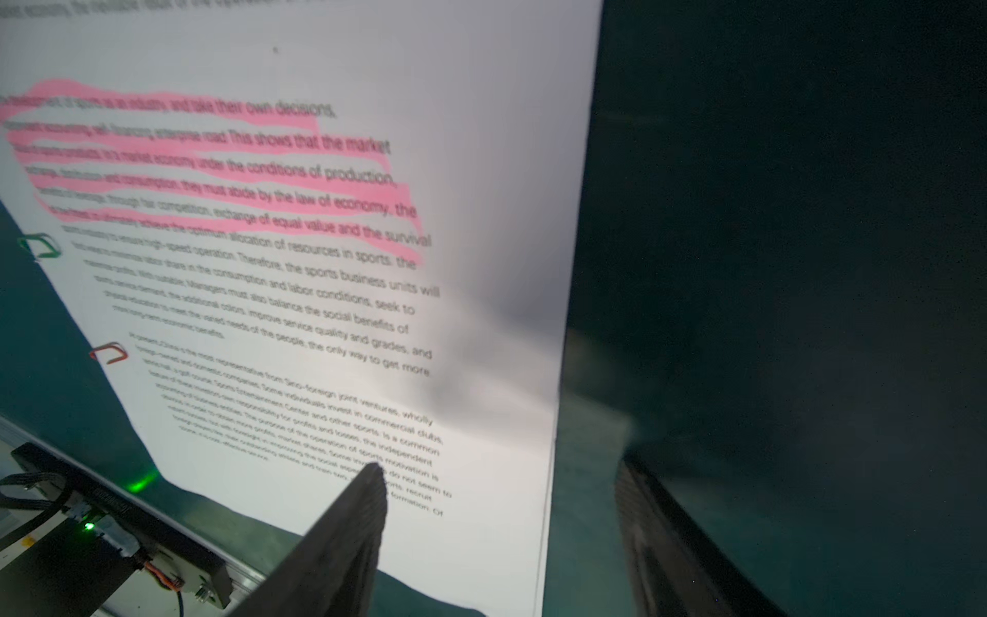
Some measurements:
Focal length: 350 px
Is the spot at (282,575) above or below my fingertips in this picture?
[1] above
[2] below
2
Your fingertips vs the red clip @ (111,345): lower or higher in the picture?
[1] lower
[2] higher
1
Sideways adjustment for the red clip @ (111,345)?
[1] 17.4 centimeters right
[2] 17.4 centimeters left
2
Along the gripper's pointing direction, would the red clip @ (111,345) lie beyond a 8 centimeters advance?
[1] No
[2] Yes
1
